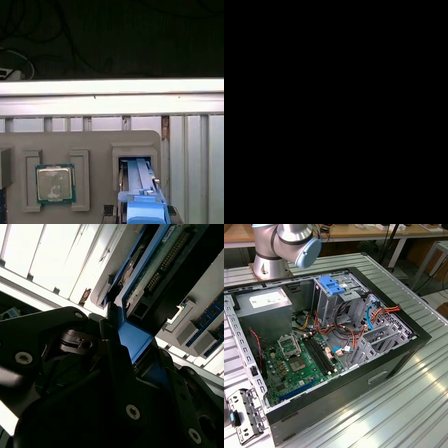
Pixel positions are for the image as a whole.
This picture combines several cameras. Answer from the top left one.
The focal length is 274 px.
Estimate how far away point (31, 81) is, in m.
0.277
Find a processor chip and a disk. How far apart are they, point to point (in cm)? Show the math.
Processor chip: at (55, 184), depth ≈ 25.9 cm
Disk: at (143, 215), depth ≈ 12.7 cm
Offset across the image ≈ 7.8 cm
Depth offset = 25.9 − 12.7 = 13.2 cm
Total distance = √(offset across the image² + depth offset²) = √(7.8² + 13.2²) = 15.3 cm
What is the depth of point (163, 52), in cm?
111.4
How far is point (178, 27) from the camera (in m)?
1.112
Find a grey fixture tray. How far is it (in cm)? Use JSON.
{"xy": [92, 143], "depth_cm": 27.1}
